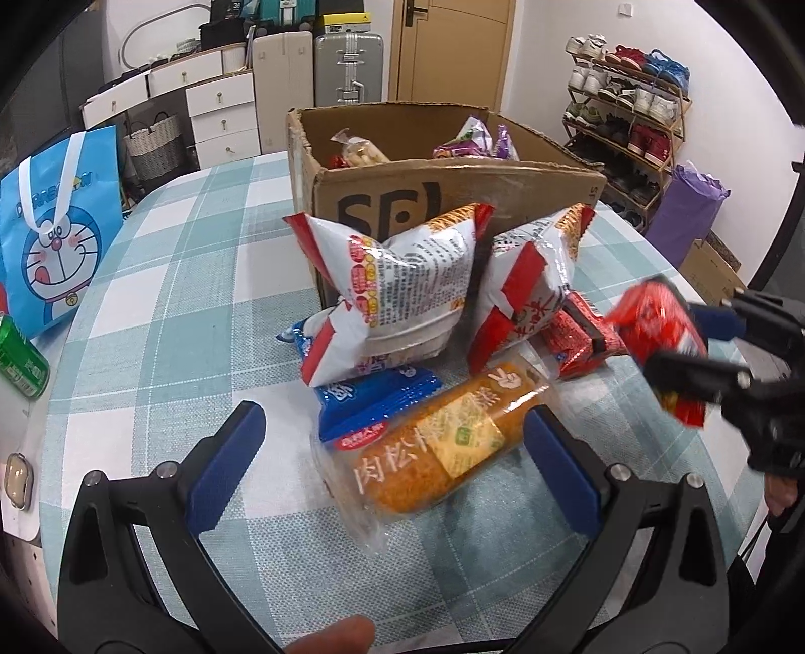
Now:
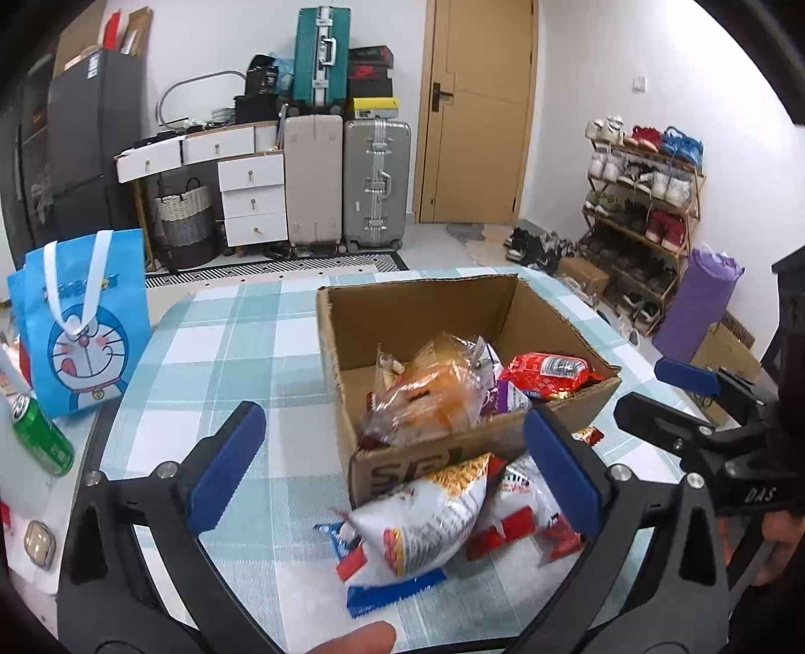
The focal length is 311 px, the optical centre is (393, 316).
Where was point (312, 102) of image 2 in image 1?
[280, 21]
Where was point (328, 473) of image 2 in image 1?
[299, 289]
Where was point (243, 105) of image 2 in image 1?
[209, 32]
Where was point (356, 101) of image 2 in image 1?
[326, 17]
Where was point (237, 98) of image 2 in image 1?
[202, 27]
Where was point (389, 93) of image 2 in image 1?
[360, 9]
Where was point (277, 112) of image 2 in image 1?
[244, 35]
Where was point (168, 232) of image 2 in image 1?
[139, 168]
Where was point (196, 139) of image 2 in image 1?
[162, 71]
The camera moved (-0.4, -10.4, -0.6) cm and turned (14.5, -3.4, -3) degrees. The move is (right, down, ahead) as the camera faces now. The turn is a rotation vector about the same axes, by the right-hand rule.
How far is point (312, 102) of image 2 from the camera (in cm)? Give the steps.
Match in image 1: (280, 21)
Lens distortion: too large to triangulate
Depth by eye: about 141.9 cm
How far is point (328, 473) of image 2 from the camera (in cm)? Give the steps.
Match in image 1: (299, 289)
Lens distortion: too large to triangulate
Depth by eye: about 24.8 cm
